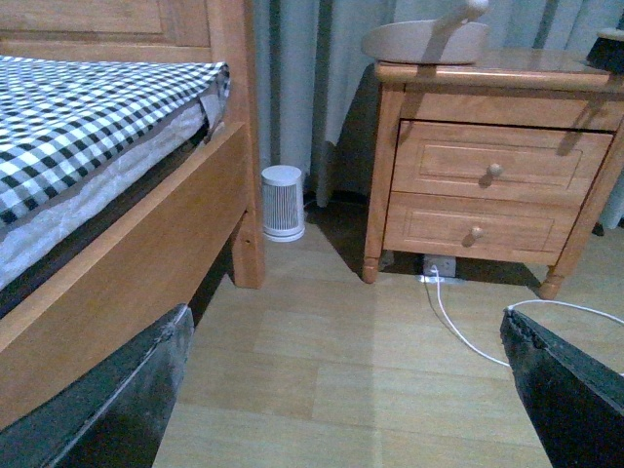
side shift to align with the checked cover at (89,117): 0.208 m left.
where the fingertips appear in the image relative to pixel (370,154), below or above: Below.
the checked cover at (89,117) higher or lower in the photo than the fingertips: Higher.
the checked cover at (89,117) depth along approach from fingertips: 0.277 m.
